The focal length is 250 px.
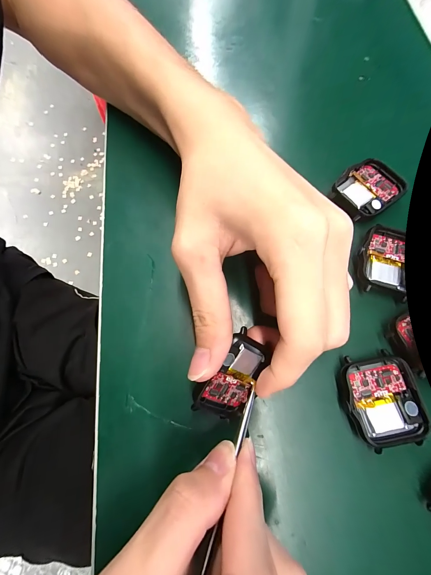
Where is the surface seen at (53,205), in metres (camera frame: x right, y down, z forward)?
(-0.683, -0.345, 1.061)

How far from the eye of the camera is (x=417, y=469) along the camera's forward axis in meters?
0.136

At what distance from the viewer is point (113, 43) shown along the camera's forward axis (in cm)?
15.9

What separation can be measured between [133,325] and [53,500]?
266mm

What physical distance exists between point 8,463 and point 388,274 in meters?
0.400

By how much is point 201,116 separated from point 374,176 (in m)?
0.130

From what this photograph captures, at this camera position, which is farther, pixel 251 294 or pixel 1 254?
pixel 1 254

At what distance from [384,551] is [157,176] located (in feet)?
0.855

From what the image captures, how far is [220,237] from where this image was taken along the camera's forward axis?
123 millimetres

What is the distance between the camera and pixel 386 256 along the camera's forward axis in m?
0.163

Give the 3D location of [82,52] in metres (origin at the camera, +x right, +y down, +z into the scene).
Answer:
(-0.095, -0.168, 0.179)

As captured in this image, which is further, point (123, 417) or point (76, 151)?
point (76, 151)

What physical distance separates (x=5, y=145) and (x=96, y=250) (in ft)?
2.488

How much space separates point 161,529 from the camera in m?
0.093

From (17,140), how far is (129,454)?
63.11 inches

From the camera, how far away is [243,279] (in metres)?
0.165

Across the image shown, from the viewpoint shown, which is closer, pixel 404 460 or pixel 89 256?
pixel 404 460

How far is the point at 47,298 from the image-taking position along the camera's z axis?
0.324 meters

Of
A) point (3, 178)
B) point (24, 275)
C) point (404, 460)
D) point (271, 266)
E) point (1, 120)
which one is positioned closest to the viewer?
point (271, 266)

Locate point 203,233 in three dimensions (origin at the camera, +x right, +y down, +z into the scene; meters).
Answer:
(-0.006, -0.026, 0.121)

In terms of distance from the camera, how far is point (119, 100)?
0.191 meters

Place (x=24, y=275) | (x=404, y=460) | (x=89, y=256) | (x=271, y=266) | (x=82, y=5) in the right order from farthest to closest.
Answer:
(x=89, y=256) → (x=24, y=275) → (x=82, y=5) → (x=404, y=460) → (x=271, y=266)

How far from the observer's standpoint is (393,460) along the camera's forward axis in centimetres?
13.8
